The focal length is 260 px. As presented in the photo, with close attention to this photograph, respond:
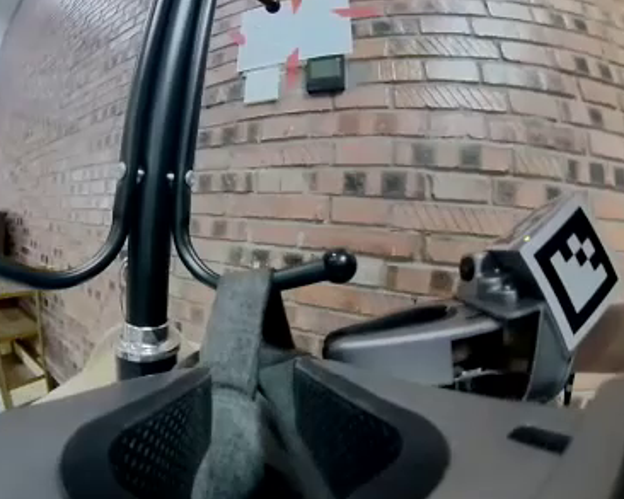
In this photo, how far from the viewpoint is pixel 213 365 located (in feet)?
0.403

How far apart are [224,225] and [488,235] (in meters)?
0.566

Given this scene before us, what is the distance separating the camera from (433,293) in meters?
0.496

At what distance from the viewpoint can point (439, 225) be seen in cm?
48.9

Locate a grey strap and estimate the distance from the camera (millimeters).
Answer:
(232, 353), 125 millimeters

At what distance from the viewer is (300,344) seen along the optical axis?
0.559m

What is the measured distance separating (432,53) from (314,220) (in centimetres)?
44.6

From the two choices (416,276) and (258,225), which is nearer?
(416,276)

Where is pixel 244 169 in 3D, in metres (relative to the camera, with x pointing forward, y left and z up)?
(0.576, 0.154, 0.191)

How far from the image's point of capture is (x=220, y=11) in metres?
0.564

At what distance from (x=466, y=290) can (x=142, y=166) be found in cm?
24.8

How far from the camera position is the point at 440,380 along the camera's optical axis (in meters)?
0.129

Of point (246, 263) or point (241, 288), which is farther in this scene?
point (246, 263)

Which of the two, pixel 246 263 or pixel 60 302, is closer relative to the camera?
pixel 246 263

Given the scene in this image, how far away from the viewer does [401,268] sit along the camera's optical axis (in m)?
0.508

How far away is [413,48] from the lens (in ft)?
1.550

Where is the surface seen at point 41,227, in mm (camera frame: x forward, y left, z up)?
(837, 1324, 108)

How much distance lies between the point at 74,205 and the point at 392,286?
3.830 feet
